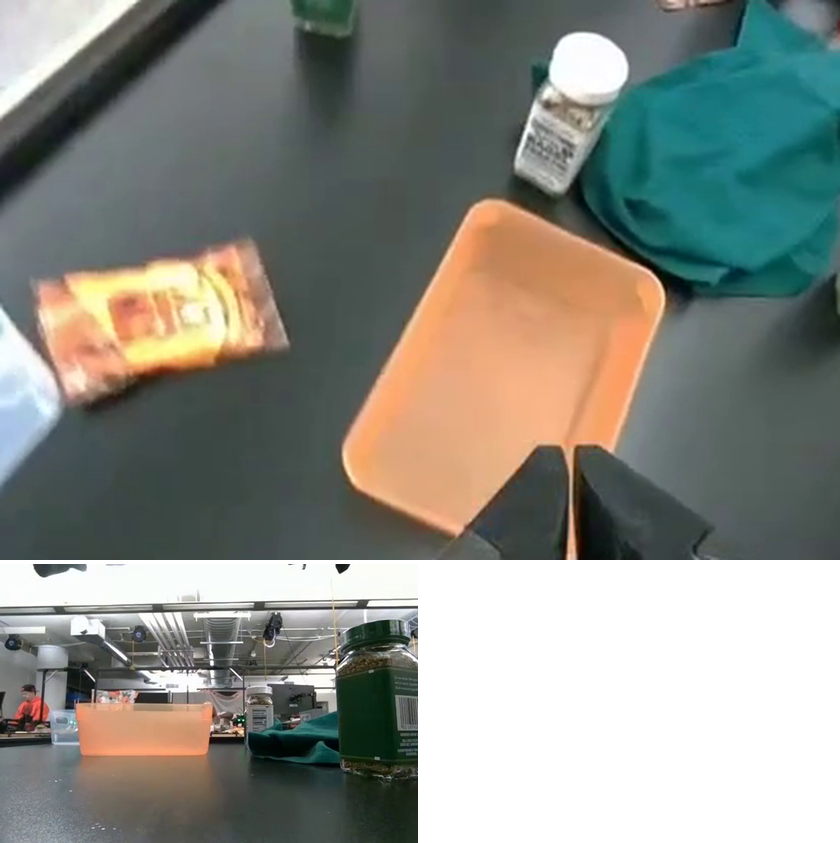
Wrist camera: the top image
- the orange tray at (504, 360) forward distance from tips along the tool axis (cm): 29
